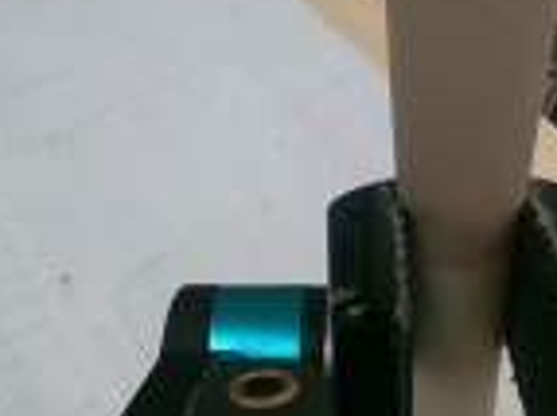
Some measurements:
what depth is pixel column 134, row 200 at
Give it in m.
0.516 metres
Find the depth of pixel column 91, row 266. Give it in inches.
19.0 inches
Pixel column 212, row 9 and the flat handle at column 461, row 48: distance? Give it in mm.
577 millimetres
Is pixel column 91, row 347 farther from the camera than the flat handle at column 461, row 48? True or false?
True
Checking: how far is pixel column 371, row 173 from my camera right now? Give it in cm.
51.7 centimetres
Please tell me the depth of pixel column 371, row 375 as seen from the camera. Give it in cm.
7.8 centimetres
